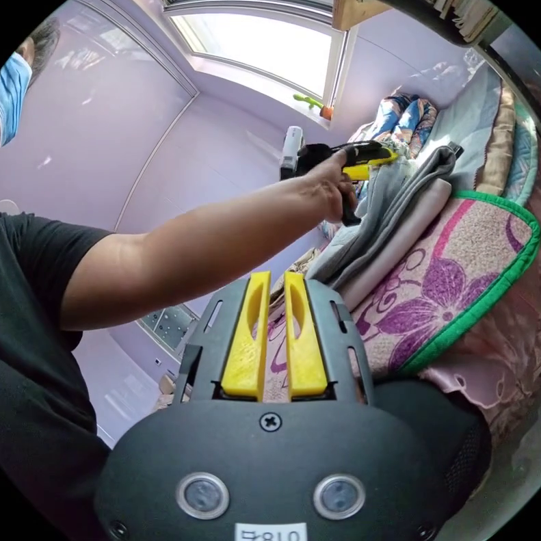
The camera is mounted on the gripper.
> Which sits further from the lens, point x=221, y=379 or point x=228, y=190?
Point x=228, y=190 is more distant.
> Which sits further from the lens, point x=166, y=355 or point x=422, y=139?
Point x=166, y=355 is more distant.
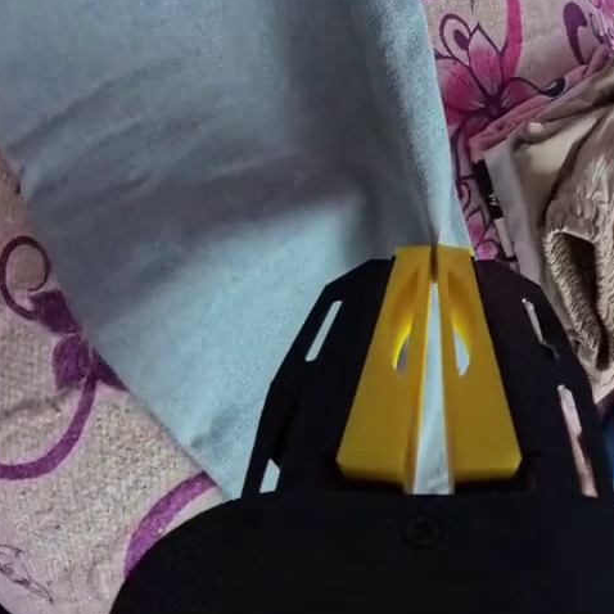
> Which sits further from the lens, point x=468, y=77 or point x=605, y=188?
Point x=468, y=77 is more distant.
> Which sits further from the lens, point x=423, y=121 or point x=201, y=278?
Point x=201, y=278 is more distant.
